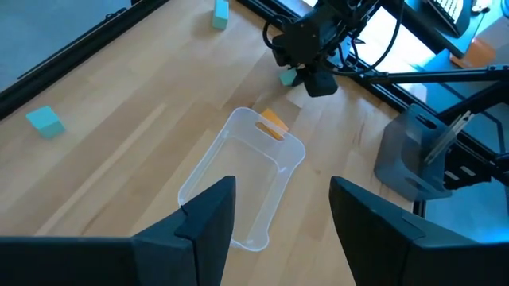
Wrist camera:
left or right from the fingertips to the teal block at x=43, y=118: left
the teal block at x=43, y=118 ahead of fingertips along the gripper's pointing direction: 25 cm
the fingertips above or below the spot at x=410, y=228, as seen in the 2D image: above
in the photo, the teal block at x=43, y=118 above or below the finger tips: above
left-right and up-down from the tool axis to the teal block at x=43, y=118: left by 31 cm; down by 3 cm
